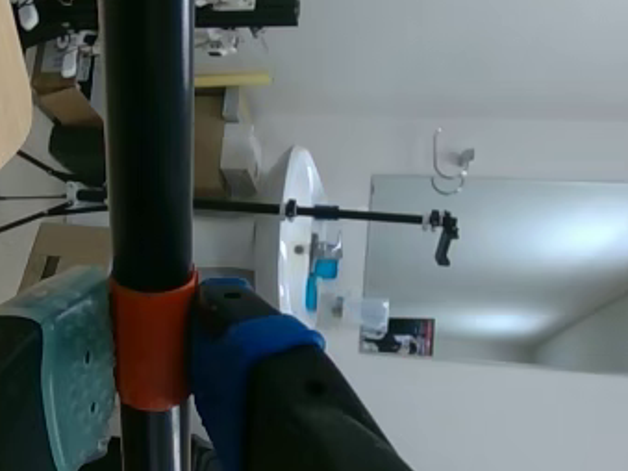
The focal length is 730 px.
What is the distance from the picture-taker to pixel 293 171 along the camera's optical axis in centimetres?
205.4

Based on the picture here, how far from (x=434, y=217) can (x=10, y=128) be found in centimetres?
107.1

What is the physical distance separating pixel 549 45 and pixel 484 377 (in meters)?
0.973

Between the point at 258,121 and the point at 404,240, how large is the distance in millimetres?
653

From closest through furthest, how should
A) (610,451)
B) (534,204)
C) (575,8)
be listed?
(575,8), (610,451), (534,204)

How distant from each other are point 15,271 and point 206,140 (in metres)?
0.730

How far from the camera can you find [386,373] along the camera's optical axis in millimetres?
2310

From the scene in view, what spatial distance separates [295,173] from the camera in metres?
2.057

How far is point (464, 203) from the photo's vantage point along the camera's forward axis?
2406 millimetres

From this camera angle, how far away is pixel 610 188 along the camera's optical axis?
2367mm

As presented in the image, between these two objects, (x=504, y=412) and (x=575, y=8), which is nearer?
(x=575, y=8)

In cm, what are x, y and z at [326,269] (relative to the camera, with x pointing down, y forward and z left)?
(11.3, 236.1, -3.7)

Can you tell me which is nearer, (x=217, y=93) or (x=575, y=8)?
(x=575, y=8)

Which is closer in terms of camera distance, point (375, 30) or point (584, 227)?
point (375, 30)

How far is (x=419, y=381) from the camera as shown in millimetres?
2296

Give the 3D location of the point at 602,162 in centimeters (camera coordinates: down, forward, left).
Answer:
(-22.3, 238.9, -88.8)

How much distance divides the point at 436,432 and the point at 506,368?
291mm

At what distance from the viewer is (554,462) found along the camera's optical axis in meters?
2.197

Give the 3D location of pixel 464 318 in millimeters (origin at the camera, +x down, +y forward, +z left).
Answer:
(261, 2332, -462)

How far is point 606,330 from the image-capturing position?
7.473 ft

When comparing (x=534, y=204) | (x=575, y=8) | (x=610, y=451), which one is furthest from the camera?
(x=534, y=204)

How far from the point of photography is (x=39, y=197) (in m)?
1.949

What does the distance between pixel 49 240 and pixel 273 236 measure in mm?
643
